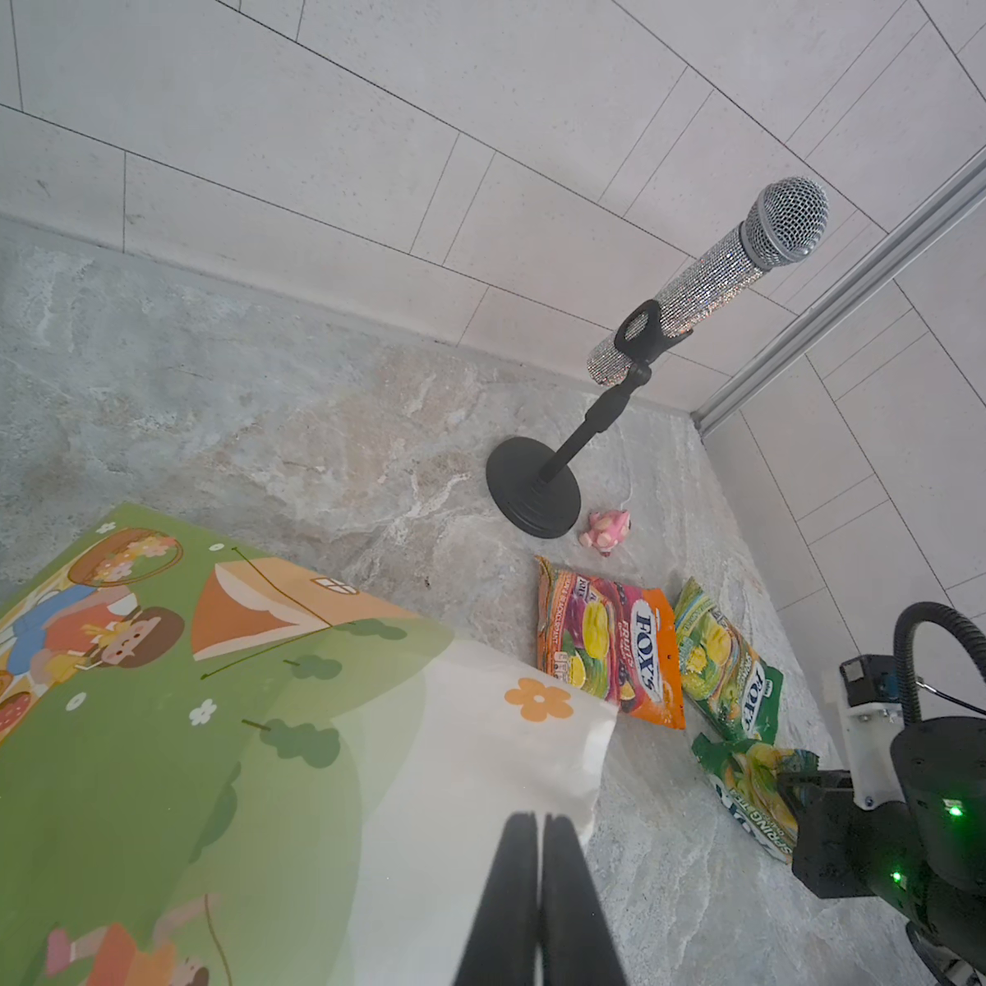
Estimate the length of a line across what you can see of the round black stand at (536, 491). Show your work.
True size ≈ 11.3 cm
Edges: (496, 449), (571, 528)
Apparent size = √((571 − 496)² + (528 − 449)²) = 109 px
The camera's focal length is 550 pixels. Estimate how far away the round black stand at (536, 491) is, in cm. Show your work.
Depth = focal length × true size ÷ apparent size = 550 × 11.3 ÷ 109 = 57.0 cm
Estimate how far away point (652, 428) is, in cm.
80.5
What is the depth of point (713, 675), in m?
0.571
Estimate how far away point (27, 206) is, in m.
0.442
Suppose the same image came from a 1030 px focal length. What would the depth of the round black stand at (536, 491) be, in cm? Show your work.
Depth = focal length × true size ÷ apparent size = 1030 × 11.3 ÷ 109 = 106.8 cm
